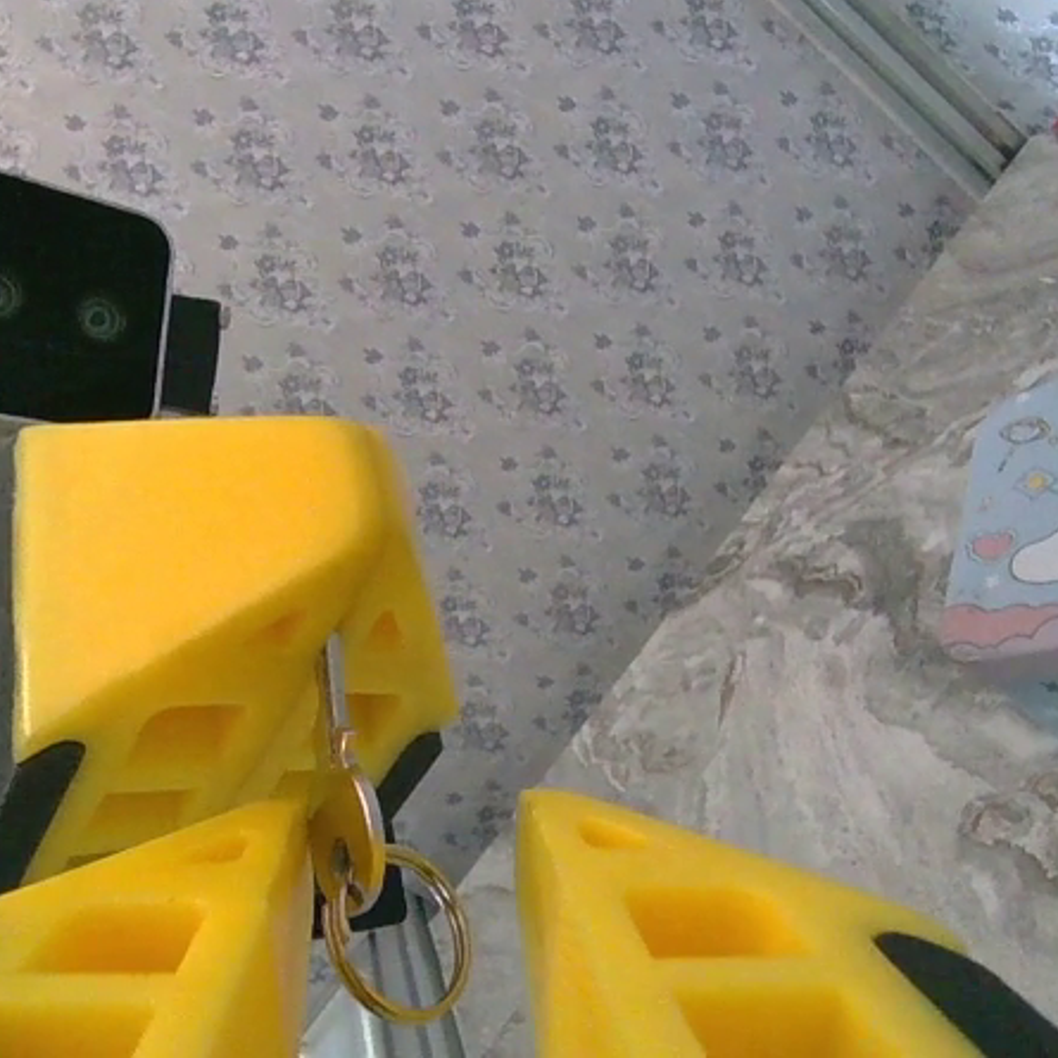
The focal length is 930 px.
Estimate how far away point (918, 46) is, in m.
0.675
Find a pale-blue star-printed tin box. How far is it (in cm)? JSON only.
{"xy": [1054, 593], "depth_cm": 29.8}
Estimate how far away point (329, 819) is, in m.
0.094
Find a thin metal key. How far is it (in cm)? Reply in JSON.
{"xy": [345, 833], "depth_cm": 9.2}
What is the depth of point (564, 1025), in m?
0.072
